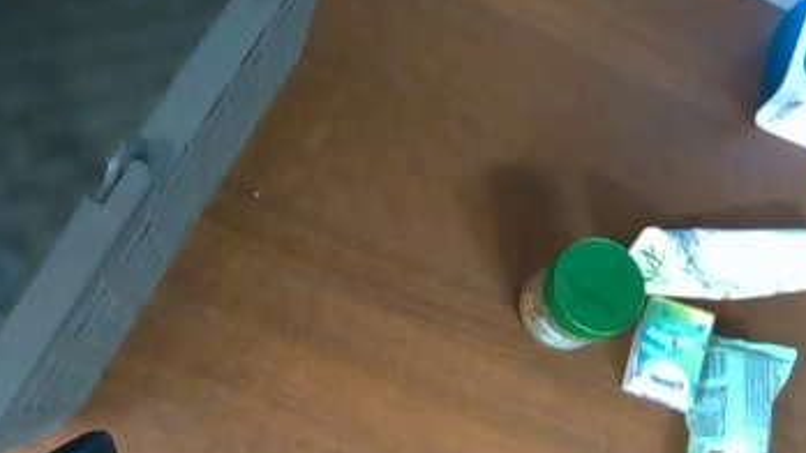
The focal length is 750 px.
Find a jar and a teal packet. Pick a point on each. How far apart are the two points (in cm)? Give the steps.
Jar: pixel (583, 296), depth ≈ 50.1 cm
Teal packet: pixel (747, 366), depth ≈ 56.1 cm
Offset across the image ≈ 14.2 cm
Depth offset = 56.1 - 50.1 = 6.0 cm
Distance = √(offset across the image² + depth offset²) = √(14.2² + 6.0²) = 15.4 cm
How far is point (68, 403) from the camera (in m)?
0.419
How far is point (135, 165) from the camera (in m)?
0.259
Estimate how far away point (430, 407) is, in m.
0.532
